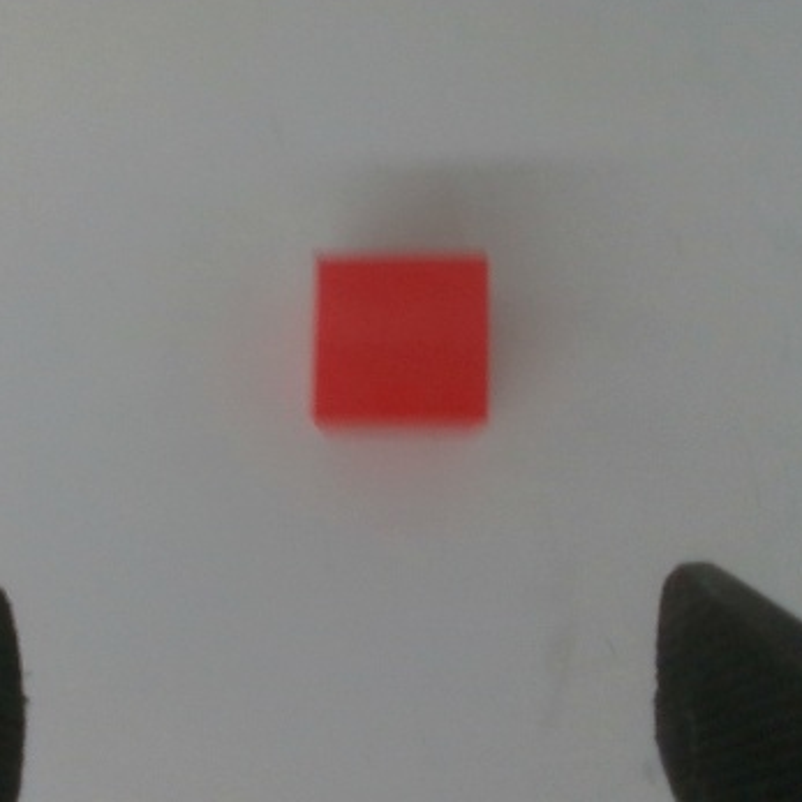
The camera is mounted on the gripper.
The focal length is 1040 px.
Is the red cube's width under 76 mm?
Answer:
yes
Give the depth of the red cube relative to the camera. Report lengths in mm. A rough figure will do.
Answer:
295 mm
